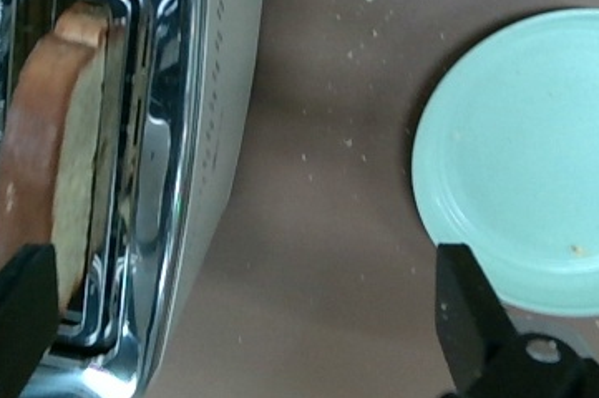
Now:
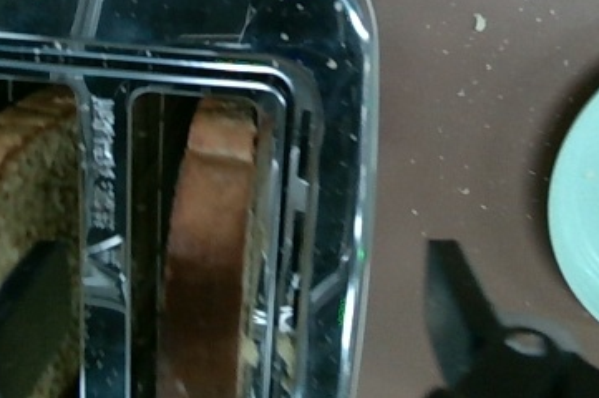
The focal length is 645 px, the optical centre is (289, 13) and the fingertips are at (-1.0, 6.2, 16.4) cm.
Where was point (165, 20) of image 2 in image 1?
out of view
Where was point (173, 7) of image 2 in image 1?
out of view
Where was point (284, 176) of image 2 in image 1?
[130, 66]
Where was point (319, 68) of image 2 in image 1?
out of view
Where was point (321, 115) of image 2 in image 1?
[157, 18]
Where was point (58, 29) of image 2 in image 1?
out of view
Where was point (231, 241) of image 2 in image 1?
[60, 90]
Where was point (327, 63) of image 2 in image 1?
out of view
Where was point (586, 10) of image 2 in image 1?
out of view
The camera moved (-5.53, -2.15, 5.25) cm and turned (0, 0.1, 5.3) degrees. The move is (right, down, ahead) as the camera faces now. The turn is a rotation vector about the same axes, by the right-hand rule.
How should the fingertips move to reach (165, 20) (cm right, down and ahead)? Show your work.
In image 1: out of view, so can't triangulate
Depth by eye: about 17.0 cm
Right of the camera = (x - centre x) * depth / focal length = (165 - 289) * 17.0 / 645 = -3.3 cm
Down from the camera = (y - centre y) * depth / focal length = (20 - 13) * 17.0 / 645 = 0.2 cm
Offset = (right, down, depth) - fingertips = (-3.3, 0.2, 17.0) - (-1.0, 6.2, 16.4) = (-2.3, -6.0, 0.6) cm
Would closing now pinch that exact spot? no
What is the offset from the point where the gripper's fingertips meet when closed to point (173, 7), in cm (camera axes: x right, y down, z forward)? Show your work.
In image 1: out of view, so can't triangulate
Depth by eye: about 16.9 cm
Right of the camera = (x - centre x) * depth / focal length = (173 - 289) * 16.9 / 645 = -3.0 cm
Down from the camera = (y - centre y) * depth / focal length = (7 - 13) * 16.9 / 645 = -0.2 cm
Offset = (right, down, depth) - fingertips = (-3.0, -0.2, 16.9) - (-1.0, 6.2, 16.4) = (-2.0, -6.4, 0.5) cm
Would closing now pinch that exact spot? no
